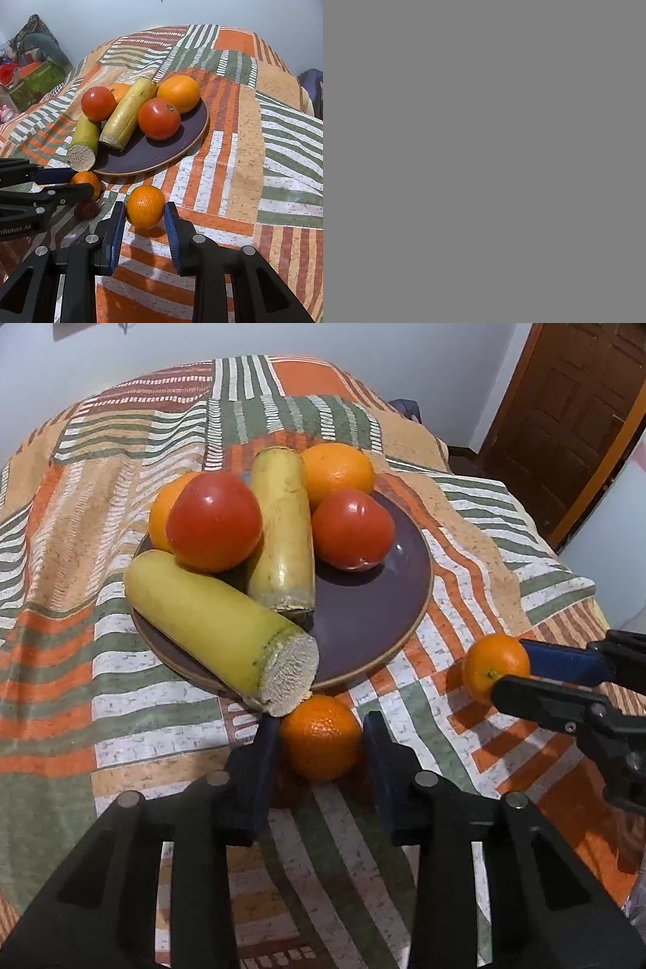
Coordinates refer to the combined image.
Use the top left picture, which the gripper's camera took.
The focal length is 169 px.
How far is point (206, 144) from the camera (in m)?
0.180
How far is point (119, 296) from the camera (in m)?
0.103
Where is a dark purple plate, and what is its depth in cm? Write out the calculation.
Pixel: (153, 155)
Opposite edges: (93, 171), (208, 122)
Size in pixels = √((208 − 93)² + (171 − 122)²) = 125 px
Actual size ≈ 14.4 cm
Depth = focal length × actual size / size in pixels = 169 × 14.4 / 125 = 19.5 cm
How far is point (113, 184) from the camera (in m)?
0.189
